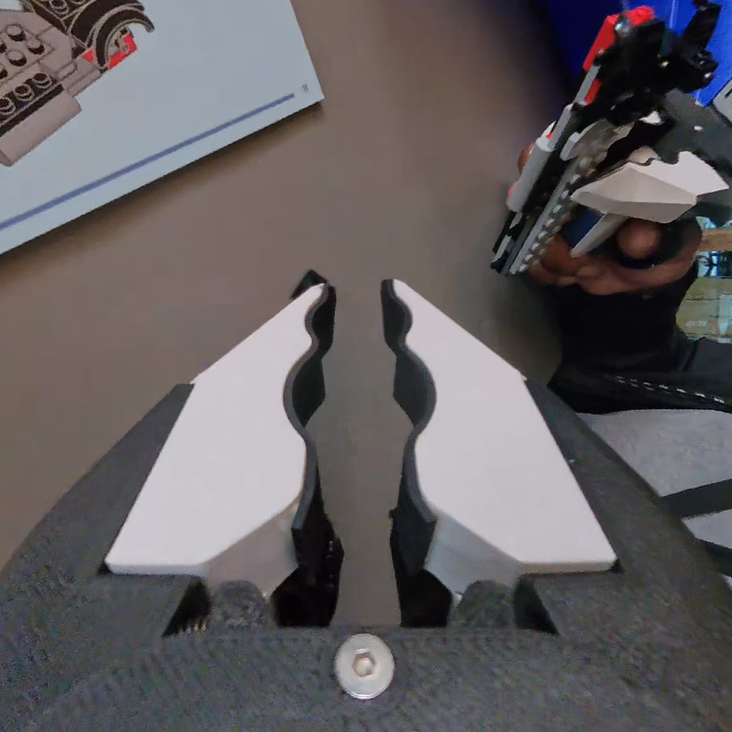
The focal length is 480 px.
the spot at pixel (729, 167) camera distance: 0.24 m.
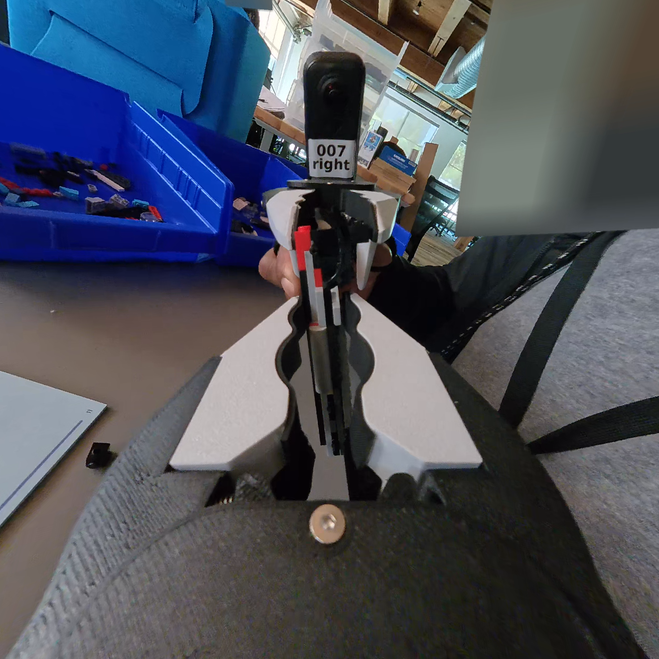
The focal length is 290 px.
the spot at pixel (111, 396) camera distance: 0.19 m.
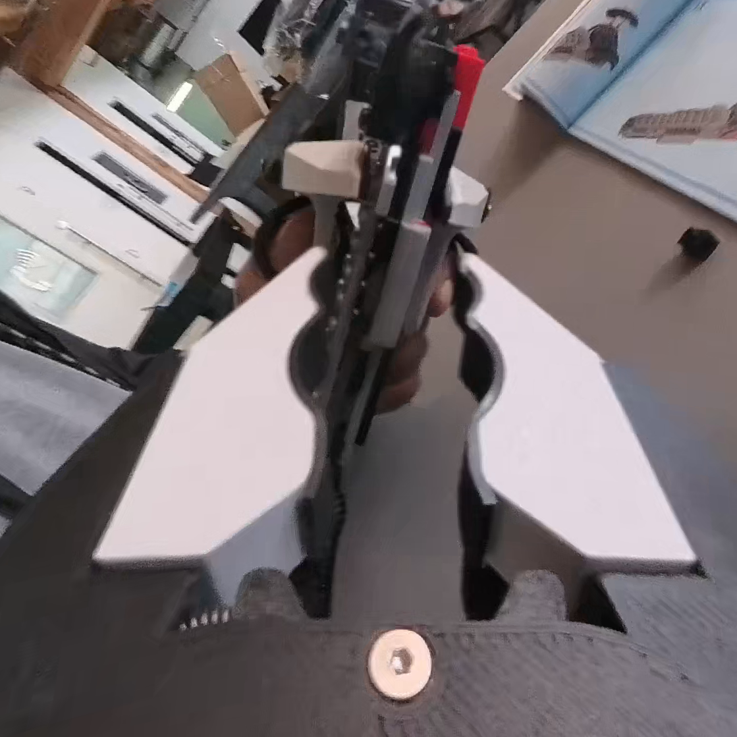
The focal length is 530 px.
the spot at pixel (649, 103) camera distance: 0.26 m.
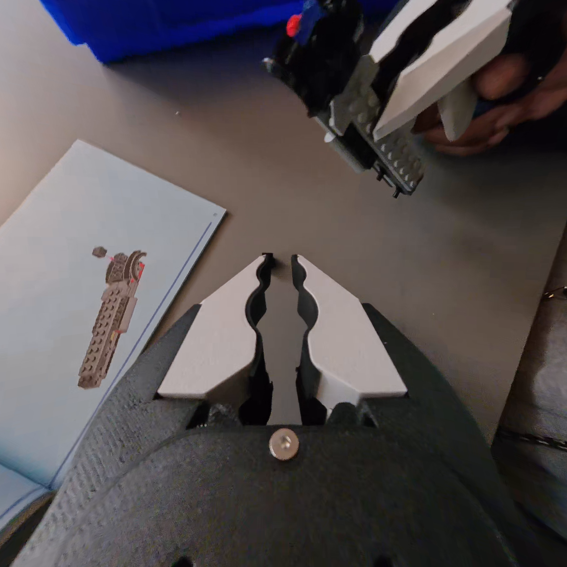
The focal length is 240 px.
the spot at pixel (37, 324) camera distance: 0.15 m.
